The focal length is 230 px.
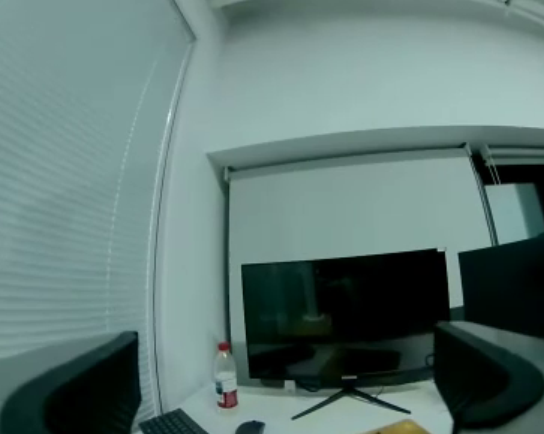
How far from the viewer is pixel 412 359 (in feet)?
1.657

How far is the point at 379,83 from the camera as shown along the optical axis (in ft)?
3.139

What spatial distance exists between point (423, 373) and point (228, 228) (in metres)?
1.004

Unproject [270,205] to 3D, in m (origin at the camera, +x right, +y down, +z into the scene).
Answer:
(-0.007, -0.054, 1.071)

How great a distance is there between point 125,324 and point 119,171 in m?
0.435

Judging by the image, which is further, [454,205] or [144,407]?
[454,205]

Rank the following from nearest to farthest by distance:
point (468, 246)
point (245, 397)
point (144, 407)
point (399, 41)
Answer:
point (144, 407)
point (245, 397)
point (468, 246)
point (399, 41)

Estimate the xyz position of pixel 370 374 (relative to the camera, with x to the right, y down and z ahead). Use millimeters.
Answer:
(278, 453, 528)

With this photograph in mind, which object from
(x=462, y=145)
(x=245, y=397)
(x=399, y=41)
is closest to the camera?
(x=245, y=397)

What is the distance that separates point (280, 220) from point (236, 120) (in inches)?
21.47

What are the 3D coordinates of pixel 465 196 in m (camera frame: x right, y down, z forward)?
(0.903, -0.103, 0.853)

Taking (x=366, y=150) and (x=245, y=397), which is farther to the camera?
(x=366, y=150)

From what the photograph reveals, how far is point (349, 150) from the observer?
40.69 inches

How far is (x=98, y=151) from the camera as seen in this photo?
0.521 meters

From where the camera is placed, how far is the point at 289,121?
99.8 centimetres

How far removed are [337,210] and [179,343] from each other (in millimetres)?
830

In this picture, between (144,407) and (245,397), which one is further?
(245,397)

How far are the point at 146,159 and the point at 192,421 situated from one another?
2.632ft

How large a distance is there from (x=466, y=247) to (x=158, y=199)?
127.0cm

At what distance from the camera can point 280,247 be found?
1.007m

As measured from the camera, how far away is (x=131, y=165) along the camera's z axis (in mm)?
640

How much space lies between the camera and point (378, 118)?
0.902 metres

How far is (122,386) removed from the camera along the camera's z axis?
0.079 meters
